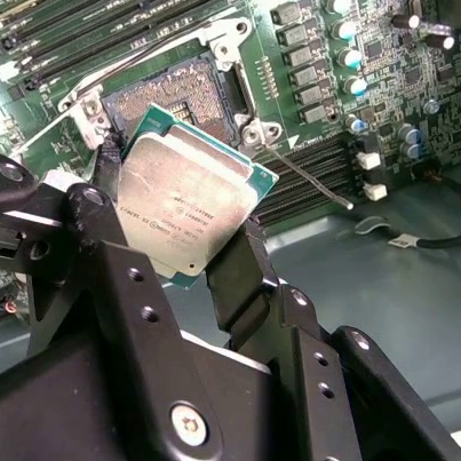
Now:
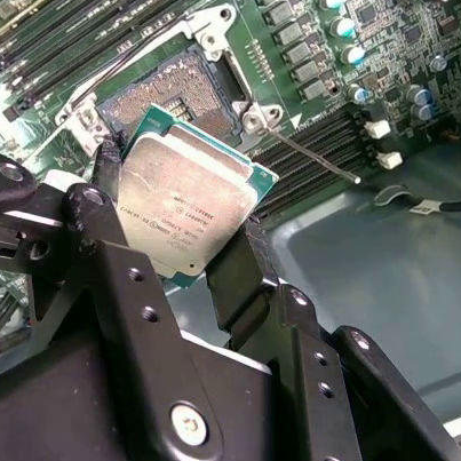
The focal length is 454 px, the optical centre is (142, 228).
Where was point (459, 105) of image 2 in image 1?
[444, 149]
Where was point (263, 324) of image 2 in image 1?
on the gripper
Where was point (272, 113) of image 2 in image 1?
[271, 131]
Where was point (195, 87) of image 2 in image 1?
[201, 94]
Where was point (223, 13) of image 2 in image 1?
[239, 26]
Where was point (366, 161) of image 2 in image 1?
[353, 190]
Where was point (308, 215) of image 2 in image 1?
[290, 234]
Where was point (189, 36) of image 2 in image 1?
[203, 43]
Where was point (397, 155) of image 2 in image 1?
[383, 187]
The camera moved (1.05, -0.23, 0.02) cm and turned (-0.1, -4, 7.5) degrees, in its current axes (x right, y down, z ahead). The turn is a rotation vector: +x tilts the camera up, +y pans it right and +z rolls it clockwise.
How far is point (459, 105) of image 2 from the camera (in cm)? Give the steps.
Match in image 1: (444, 149)
Lens distortion: small
With the camera's turn undone = (444, 149) rotated by (0.1, 4, -7.5) degrees = (478, 101)
Disparity in x = 478 - 459 = 19 px
Pixels from centre = 478 - 142 = 336 px
Depth = (focal length × move right - pixels from centre × move ahead) / disparity = (454 × 1.05 - 336 × 0.02) / 19 = (476.7 - 6.72) / 19 = 469.98 / 19 = 24.7 cm
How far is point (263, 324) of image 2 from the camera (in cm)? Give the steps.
Match in image 1: it moves with the camera, so can't triangulate
Depth ≈ 11.4 cm
